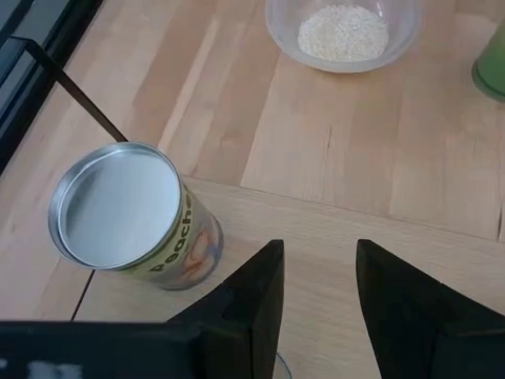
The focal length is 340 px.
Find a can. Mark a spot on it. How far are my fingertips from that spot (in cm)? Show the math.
Where the fingertips would meet: pixel (318, 252), depth ≈ 11.0 cm
Can: pixel (133, 226), depth ≈ 17.0 cm
Forward = object depth − fingertip depth = 17.0 − 11.0 = 6.0 cm
Right of the fingertips ≈ -8.7 cm
Down from the fingertips ≈ -0.2 cm
Straight-line distance = √(forward² + right² + down²) = √(6.0² + (-8.7)² + (-0.2)²) = 10.6 cm
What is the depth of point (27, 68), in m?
0.373
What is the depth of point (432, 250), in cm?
25.2
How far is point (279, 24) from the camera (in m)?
0.351
